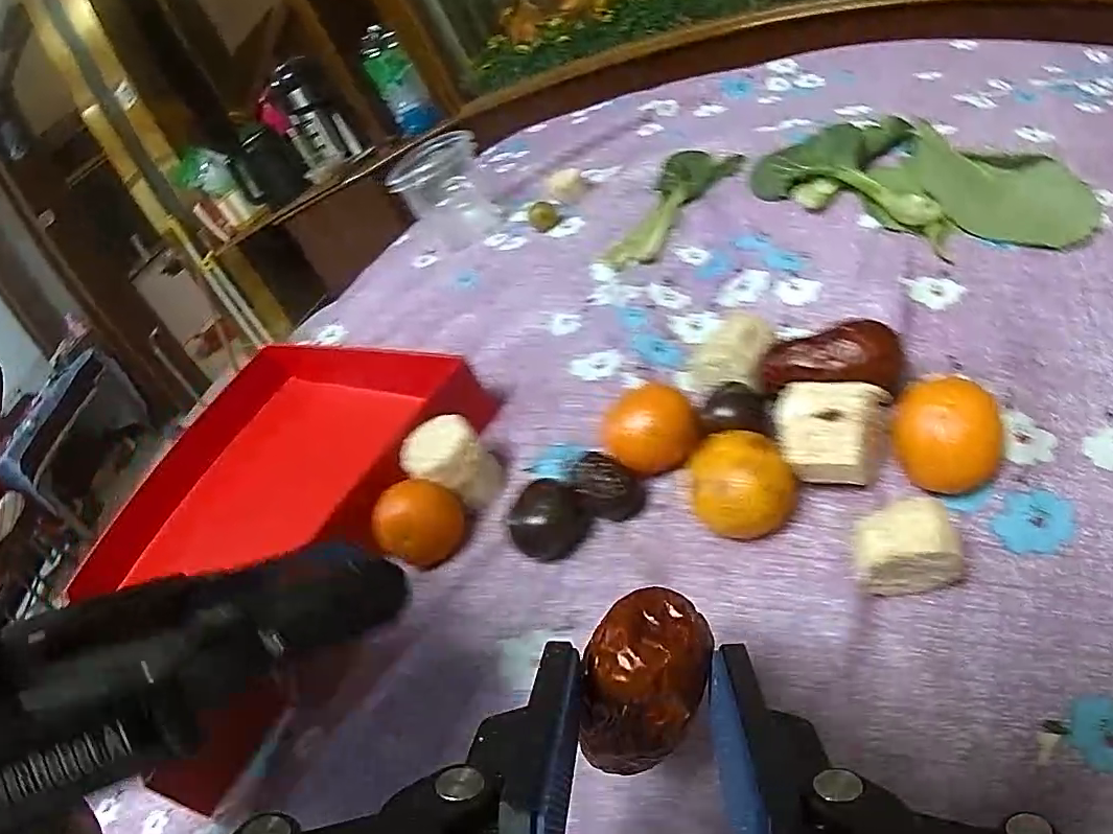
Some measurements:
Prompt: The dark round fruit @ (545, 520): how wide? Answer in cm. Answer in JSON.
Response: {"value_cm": 2.7}

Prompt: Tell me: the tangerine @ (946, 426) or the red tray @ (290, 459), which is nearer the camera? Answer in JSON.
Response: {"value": "tangerine"}

